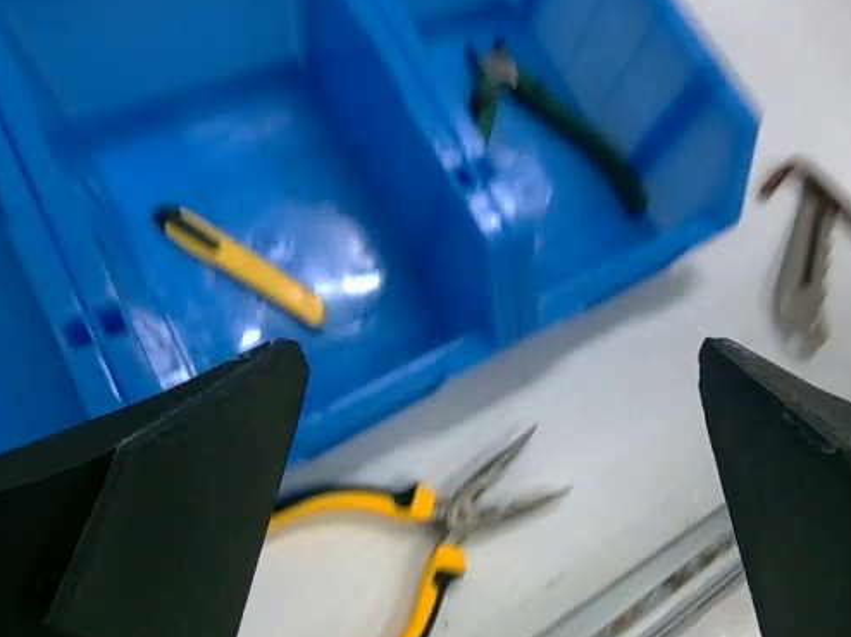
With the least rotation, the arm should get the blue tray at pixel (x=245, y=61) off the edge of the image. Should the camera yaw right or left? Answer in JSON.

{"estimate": "right"}

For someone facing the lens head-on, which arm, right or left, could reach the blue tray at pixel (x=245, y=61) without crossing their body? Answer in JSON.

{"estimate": "right"}

